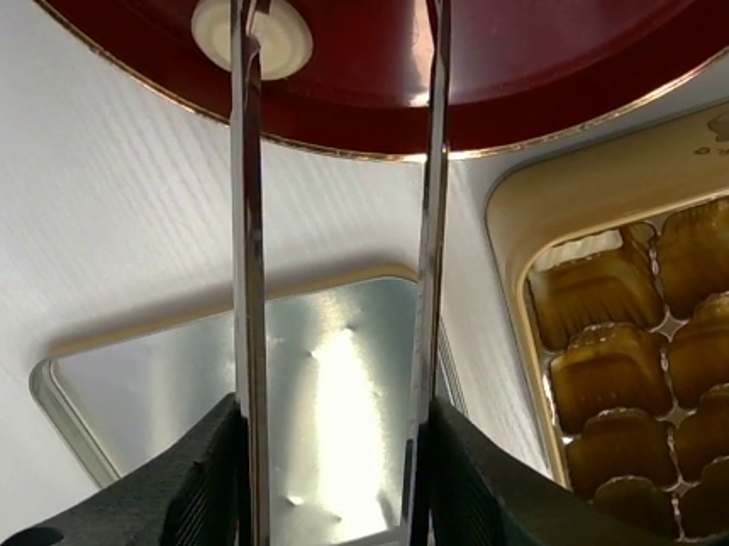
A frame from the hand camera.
What's the as-the-crow-flies distance from the surface at (56, 470) to the surface at (124, 392)? Use inches.
Approx. 2.7 inches
What's the as-the-crow-flies distance from the surface at (0, 207) to the surface at (701, 255)? Use inches.
Approx. 10.5 inches
What's the as-the-crow-flies distance from the surface at (246, 524) to the surface at (628, 119)? Use inches.
Approx. 7.8 inches
When you look at this photo, can you tell me which of the two, the surface at (246, 524) or the surface at (701, 255), is positioned farther away from the camera that took it?
The surface at (701, 255)
How far is the surface at (606, 207) from where the picture was taken? Use inches.
Approx. 8.3 inches
please estimate depth for the surface at (628, 119)
Use inches.
Approx. 9.7 inches
How far off is the surface at (56, 470) from whoever took this picture? Use inches.
Approx. 13.0 inches
